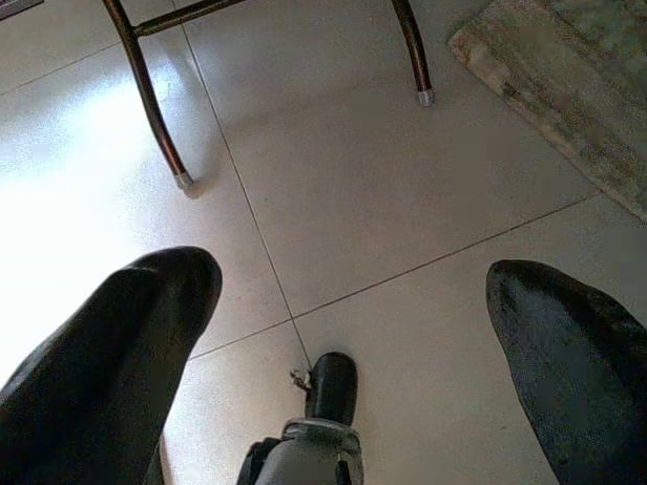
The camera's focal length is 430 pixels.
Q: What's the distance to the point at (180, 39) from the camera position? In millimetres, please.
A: 710 mm
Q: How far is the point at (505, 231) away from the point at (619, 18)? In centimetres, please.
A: 39.1 cm
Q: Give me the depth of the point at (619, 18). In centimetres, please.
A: 67.8 cm
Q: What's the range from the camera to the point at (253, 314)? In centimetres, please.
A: 64.7 cm
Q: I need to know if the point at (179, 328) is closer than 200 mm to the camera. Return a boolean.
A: true
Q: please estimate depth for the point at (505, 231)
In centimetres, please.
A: 65.3 cm
